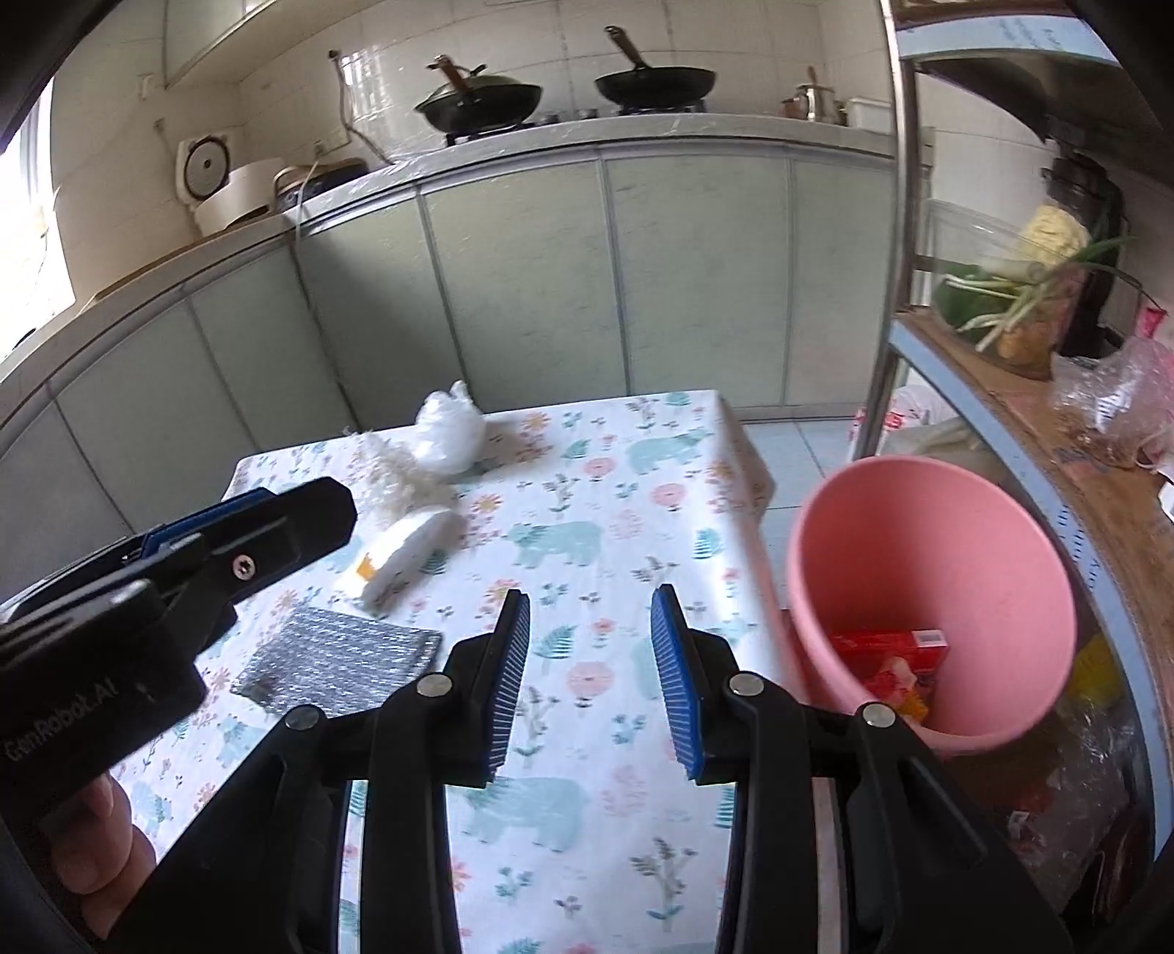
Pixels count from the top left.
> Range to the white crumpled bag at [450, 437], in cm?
33.2 centimetres.
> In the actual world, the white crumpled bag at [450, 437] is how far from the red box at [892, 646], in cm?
Approximately 40.9 centimetres.
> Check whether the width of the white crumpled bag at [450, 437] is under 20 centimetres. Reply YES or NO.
YES
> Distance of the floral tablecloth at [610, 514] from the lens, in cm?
It's roughly 30.4 centimetres from the lens.
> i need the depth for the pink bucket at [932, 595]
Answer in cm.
Its depth is about 31.4 centimetres.
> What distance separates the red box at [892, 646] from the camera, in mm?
The red box at [892, 646] sits about 310 millimetres away.
